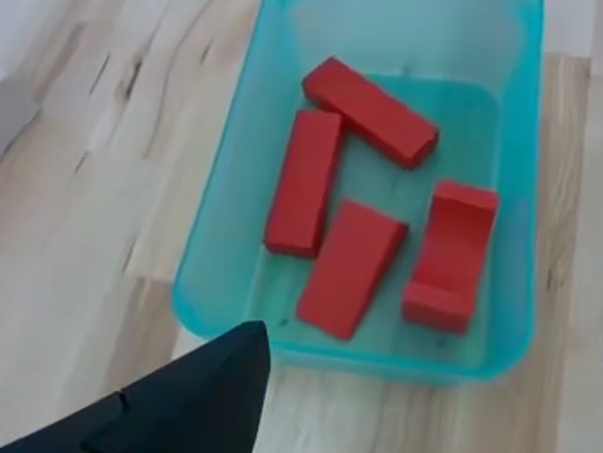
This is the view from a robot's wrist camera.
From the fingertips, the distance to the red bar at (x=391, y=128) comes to 190 millimeters.
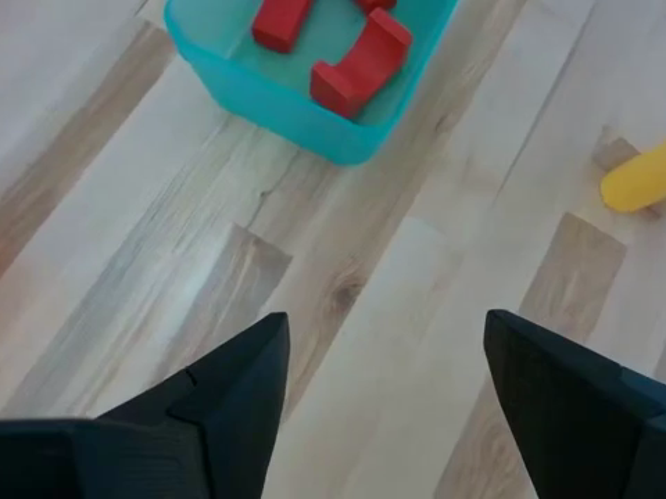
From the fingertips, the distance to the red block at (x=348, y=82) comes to 186 millimeters.
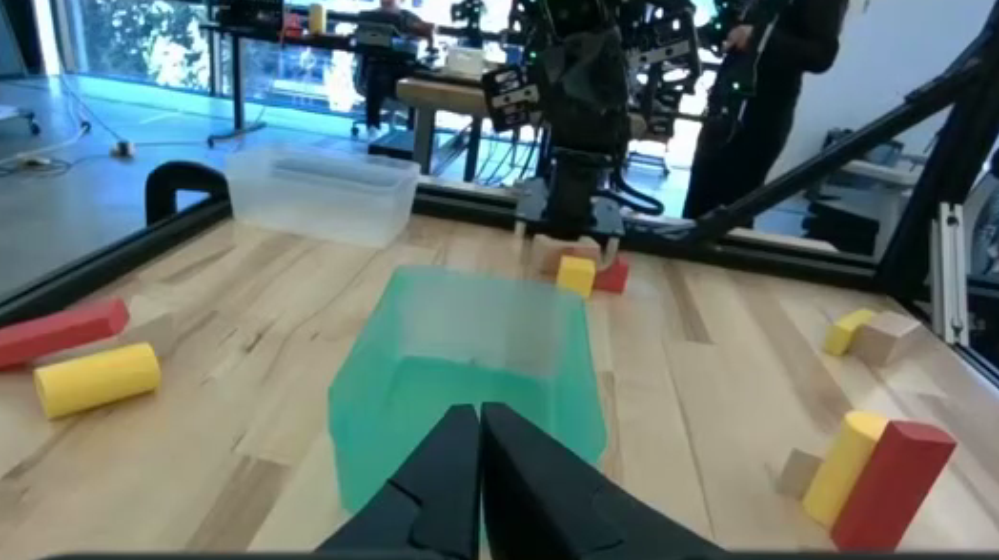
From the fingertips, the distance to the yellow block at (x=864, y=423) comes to 304 millimeters.
